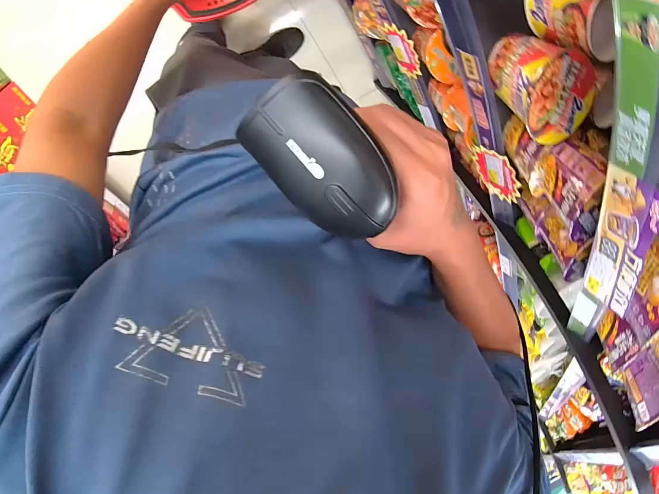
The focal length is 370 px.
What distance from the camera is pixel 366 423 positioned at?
0.546ft

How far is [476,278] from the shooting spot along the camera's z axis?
0.993 feet

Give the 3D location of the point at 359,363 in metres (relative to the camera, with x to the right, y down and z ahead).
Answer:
(0.017, 0.064, 0.193)

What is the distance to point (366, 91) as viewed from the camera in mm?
1200

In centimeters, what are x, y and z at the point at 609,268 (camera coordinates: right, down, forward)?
(33.5, 3.2, 33.9)

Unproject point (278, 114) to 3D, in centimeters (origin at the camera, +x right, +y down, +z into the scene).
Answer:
(-2.7, -7.1, 18.5)

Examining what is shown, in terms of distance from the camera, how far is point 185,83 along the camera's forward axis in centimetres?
41.2

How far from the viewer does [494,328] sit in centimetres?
34.0

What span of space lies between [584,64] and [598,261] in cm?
25.2

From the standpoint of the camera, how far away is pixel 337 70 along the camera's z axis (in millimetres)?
1140

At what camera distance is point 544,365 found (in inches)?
42.75

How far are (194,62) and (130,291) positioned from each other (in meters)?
0.396

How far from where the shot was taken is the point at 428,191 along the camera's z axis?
218mm

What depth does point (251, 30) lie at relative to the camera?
943mm

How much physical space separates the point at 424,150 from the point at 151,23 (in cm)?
33.7
